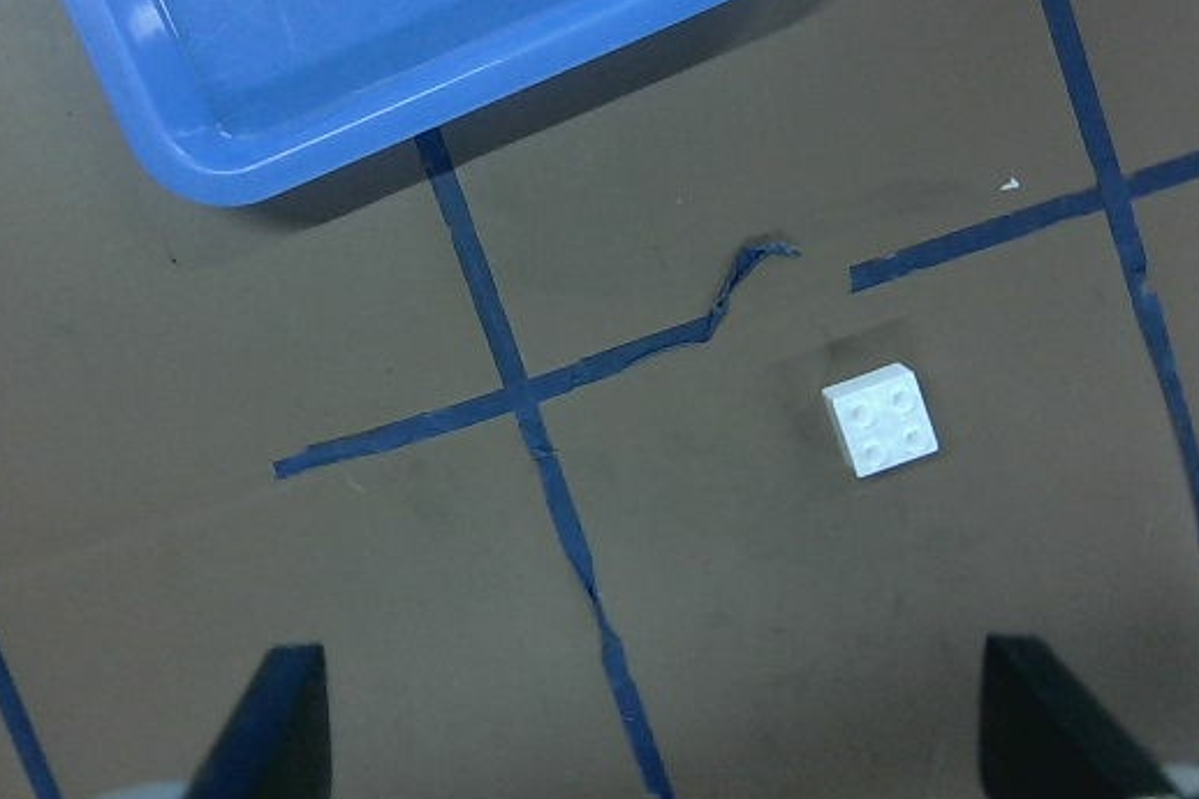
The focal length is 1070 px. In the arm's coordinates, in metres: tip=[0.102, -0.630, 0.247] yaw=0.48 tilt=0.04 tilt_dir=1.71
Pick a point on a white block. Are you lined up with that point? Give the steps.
White block: at (876, 411)
Where the gripper would land: (595, 397)
Error right in the image ≈ 0.106 m
Error up in the image ≈ -0.006 m
Image right, in the arm's axes = (cos(yaw), sin(yaw)) = (cos(0.48), sin(0.48)) = (0.887, 0.462)
Image up, in the arm's axes = (-sin(yaw), cos(yaw)) = (-0.462, 0.887)
Move = error right × image right + error up × image up = 0.106 × (0.887, 0.462) + (-0.006) × (-0.462, 0.887) = (0.097, 0.044) m
New position = tip + move = (0.102, -0.630) + (0.097, 0.044) = (0.199, -0.586) m
Distance to move = √(0.097² + 0.044²) = 0.107 m
Lined up (within 0.02 m)? 0.107 ≥ 0.02, so no
